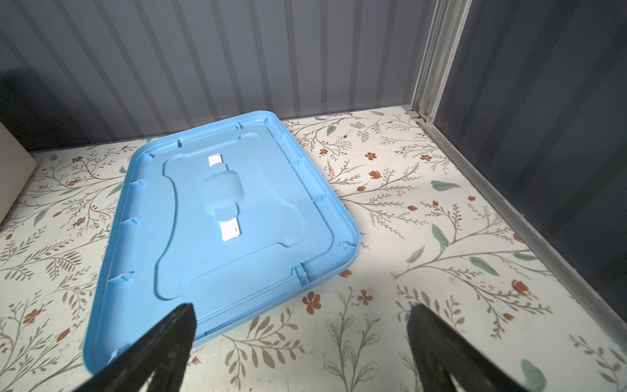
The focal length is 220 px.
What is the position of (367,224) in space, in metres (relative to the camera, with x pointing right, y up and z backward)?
(0.072, -0.035, -0.241)

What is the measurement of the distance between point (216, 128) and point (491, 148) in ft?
1.45

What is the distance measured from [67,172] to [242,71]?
0.34 metres

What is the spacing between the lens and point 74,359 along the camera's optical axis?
178 mm

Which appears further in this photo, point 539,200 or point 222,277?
point 539,200

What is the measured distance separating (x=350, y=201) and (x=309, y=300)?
12.0cm

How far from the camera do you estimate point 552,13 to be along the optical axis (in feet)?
0.76

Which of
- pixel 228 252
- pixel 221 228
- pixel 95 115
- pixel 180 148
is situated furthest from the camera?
pixel 95 115

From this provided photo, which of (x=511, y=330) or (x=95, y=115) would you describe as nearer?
(x=511, y=330)

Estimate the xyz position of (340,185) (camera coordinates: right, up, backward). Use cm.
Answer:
(5.1, 0.7, -28.7)

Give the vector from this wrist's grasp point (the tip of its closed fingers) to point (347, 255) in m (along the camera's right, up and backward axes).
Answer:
(0.045, -0.008, -0.118)

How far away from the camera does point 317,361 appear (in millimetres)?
162

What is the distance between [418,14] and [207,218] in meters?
0.44

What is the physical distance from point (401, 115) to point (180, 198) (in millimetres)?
380

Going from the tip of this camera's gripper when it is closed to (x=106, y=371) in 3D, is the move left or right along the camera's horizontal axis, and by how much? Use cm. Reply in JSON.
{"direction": "left", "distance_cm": 5.2}

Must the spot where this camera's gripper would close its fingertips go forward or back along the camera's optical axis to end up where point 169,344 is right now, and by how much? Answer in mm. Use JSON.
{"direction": "back", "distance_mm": 20}

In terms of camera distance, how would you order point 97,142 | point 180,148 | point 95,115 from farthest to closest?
point 97,142
point 95,115
point 180,148

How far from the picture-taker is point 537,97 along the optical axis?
254mm

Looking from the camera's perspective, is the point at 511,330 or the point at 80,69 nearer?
the point at 511,330

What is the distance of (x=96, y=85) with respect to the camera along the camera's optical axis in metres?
0.40

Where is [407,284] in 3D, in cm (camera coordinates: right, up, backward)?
(9.3, -7.7, -19.4)

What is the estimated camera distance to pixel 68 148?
46.5 cm

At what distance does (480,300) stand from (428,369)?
0.14 metres

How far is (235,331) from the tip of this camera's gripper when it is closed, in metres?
0.12

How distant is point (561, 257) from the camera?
0.24 m

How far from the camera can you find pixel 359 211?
0.833 ft

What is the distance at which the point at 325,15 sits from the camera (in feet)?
1.18
